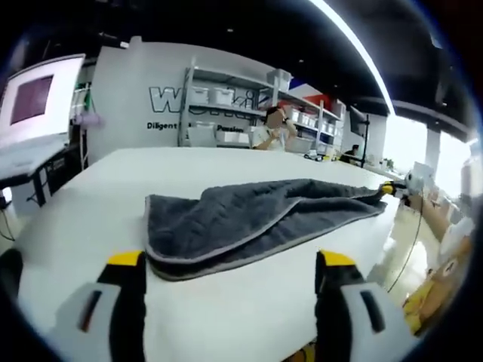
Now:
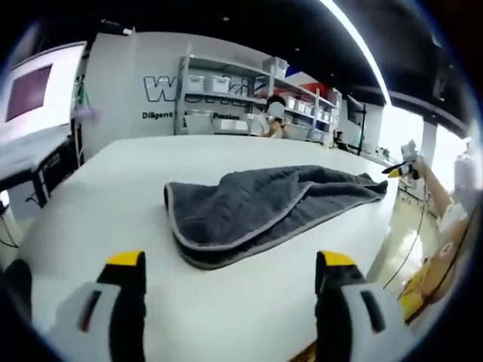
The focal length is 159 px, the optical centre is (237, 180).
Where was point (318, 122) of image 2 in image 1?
[322, 135]
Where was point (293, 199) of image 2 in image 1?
[275, 215]
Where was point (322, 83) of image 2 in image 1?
[326, 95]
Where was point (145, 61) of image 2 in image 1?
[150, 71]
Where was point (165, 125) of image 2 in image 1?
[169, 136]
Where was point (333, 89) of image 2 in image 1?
[337, 101]
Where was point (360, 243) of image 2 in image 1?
hidden
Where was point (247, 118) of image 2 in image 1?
[250, 130]
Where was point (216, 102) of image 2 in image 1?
[221, 114]
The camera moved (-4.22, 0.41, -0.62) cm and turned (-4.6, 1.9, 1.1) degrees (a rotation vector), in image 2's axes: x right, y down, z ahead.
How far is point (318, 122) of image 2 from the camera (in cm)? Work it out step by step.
In image 1: (322, 135)
Lens distortion: too large to triangulate
Estimated depth ≈ 420.6 cm
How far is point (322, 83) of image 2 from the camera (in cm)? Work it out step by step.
In image 1: (326, 95)
Lens distortion: too large to triangulate
Estimated depth ≈ 393.8 cm
